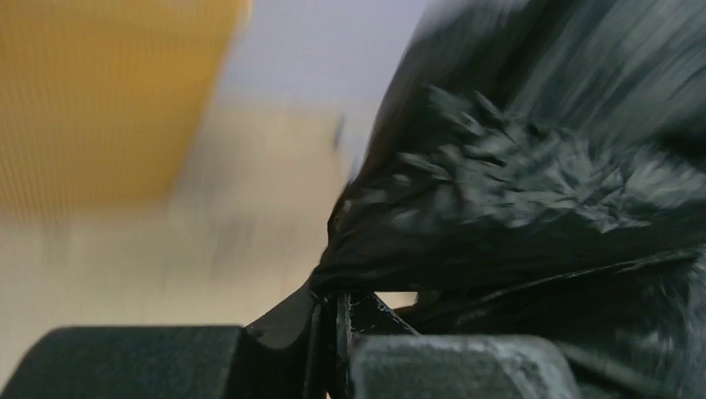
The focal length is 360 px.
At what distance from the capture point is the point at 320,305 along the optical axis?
9.7cm

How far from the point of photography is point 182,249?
0.43 meters

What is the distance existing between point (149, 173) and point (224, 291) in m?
0.17

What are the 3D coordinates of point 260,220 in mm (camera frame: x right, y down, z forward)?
(-141, 26, 511)

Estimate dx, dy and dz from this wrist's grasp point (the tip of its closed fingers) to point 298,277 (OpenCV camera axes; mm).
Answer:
(-75, 79, 345)

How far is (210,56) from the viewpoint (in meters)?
0.32

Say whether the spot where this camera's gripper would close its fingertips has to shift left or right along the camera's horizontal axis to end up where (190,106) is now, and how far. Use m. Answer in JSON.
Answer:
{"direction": "left", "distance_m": 0.166}

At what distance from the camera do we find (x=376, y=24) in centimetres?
74.1

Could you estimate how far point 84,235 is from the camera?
388 mm

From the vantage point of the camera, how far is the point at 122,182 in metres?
0.41

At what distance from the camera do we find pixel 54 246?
0.37 m

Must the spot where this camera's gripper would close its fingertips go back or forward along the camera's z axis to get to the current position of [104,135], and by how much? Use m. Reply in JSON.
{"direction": "forward", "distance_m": 0.195}

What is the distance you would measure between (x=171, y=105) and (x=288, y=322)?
1.101 feet

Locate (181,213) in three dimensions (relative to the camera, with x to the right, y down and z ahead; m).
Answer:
(-0.228, 0.014, 0.457)

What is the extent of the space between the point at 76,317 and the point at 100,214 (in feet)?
0.39

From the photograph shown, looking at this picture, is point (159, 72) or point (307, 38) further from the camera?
point (307, 38)

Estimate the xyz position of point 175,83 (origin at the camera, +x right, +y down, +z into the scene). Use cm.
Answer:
(-16.9, -10.9, 32.6)

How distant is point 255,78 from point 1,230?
448 mm

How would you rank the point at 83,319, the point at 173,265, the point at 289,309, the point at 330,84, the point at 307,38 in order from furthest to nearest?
the point at 330,84 → the point at 307,38 → the point at 173,265 → the point at 83,319 → the point at 289,309

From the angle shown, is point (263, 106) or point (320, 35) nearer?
point (263, 106)

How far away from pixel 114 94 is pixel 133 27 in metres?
0.08

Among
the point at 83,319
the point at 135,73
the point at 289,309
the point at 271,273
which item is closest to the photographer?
the point at 289,309

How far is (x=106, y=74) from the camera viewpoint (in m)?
0.28

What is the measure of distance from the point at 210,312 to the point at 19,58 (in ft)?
0.94

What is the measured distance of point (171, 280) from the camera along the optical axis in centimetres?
40.7

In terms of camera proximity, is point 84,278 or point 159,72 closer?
point 159,72

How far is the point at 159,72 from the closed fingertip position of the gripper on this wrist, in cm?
26.5
